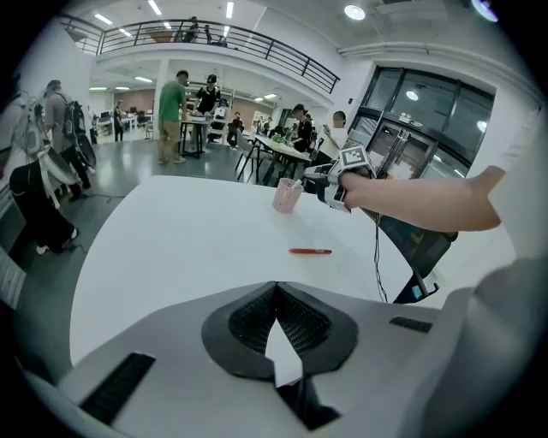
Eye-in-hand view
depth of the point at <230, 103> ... 297.1 centimetres.
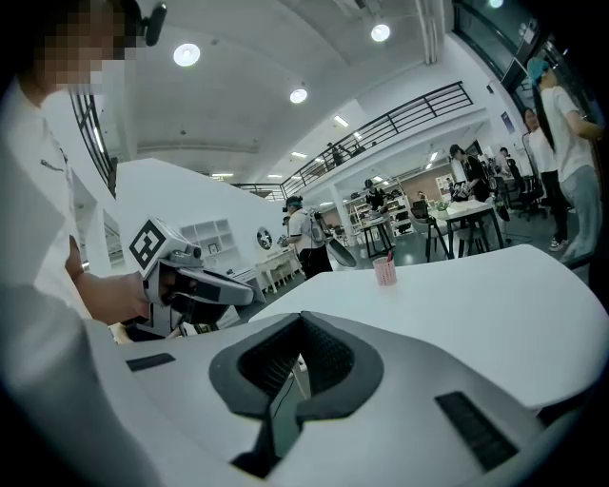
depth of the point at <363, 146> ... 393.6 centimetres.
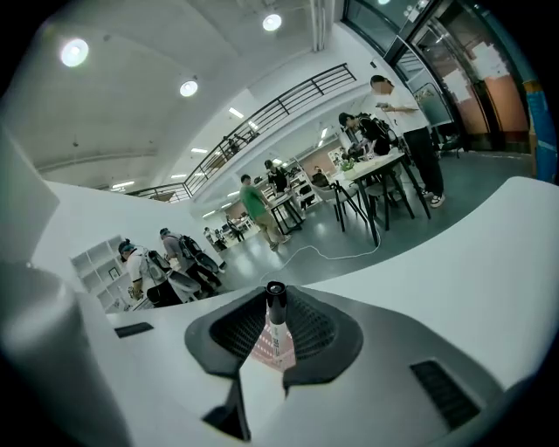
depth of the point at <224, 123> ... 410.7 centimetres.
